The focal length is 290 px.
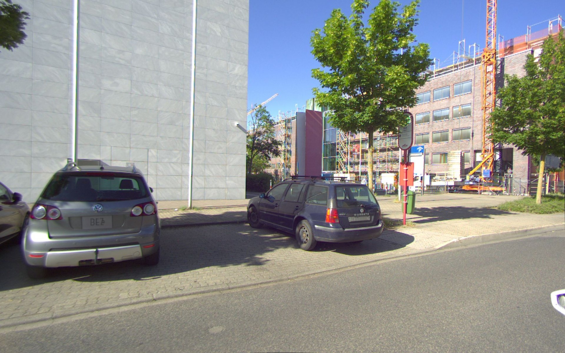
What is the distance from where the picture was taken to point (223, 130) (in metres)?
15.5

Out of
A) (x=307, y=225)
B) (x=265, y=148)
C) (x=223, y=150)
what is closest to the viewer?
(x=307, y=225)

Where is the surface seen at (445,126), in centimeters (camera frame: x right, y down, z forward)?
(2380, -733, 4283)

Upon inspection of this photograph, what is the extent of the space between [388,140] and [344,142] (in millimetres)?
11255

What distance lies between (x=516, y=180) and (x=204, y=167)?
35925 millimetres

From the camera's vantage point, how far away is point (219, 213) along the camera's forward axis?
9513mm

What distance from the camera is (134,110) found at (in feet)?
43.7

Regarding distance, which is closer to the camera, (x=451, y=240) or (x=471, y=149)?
(x=451, y=240)

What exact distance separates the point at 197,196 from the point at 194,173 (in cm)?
116

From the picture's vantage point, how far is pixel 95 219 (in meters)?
4.16

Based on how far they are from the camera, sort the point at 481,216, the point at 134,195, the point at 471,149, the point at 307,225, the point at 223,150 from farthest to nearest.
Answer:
the point at 471,149 > the point at 223,150 > the point at 481,216 > the point at 307,225 > the point at 134,195

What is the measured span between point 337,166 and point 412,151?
113 feet

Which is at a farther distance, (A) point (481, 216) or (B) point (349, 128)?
(A) point (481, 216)

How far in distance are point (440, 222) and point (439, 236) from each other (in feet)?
7.80

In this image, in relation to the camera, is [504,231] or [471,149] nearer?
[504,231]

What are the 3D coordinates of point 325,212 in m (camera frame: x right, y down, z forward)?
(0.81, 0.63, 5.69)

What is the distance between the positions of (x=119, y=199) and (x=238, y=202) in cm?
832

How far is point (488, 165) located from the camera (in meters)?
37.8

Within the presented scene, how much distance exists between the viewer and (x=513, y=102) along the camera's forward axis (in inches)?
581

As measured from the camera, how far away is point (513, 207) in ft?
48.8

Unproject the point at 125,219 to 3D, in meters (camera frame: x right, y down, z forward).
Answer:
(-2.31, 0.57, 4.21)

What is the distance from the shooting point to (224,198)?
14172mm

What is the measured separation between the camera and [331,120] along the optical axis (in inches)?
361
